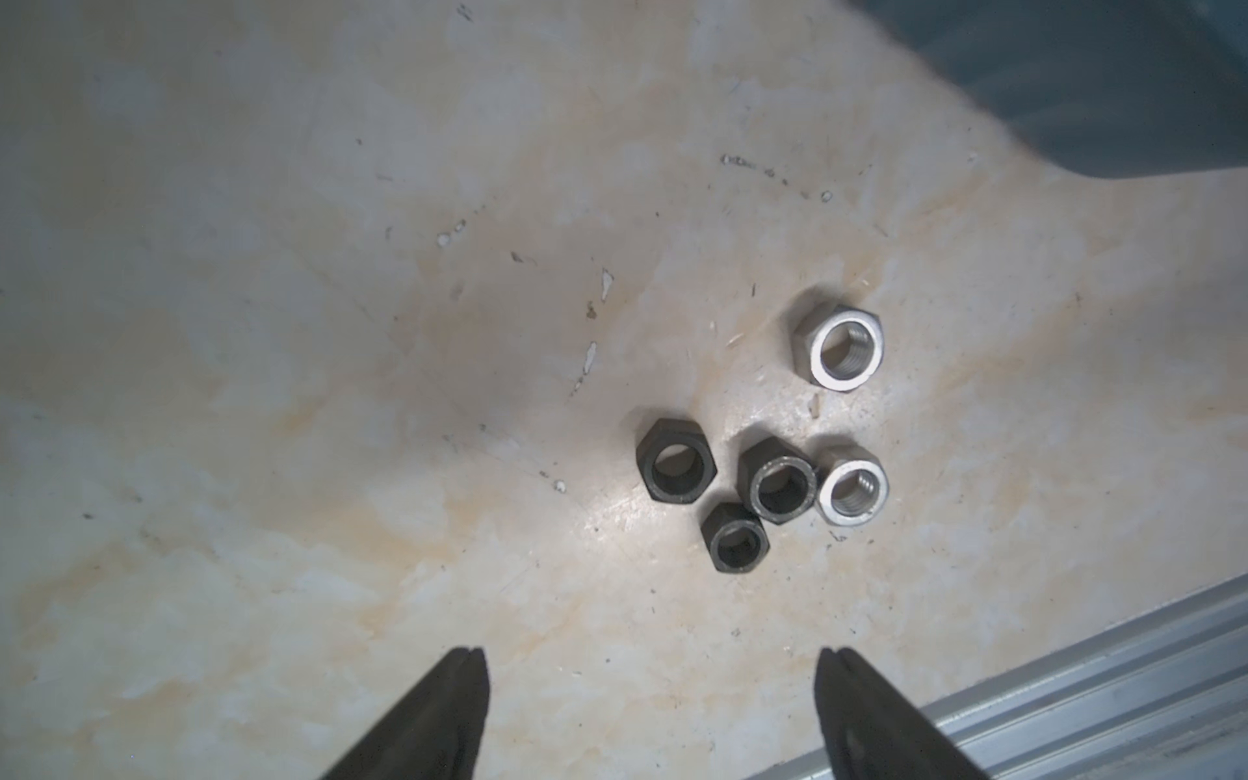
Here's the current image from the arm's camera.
Q1. How wide is the silver nut at pixel column 834, row 364, so I know how far to open the claw? Report lengths in cm. Return JSON.
A1. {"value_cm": 2.7}

Q2. Quick one: depth of the silver nut at pixel column 834, row 364? Report lengths in cm. Return JSON.
A2. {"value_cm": 14.4}

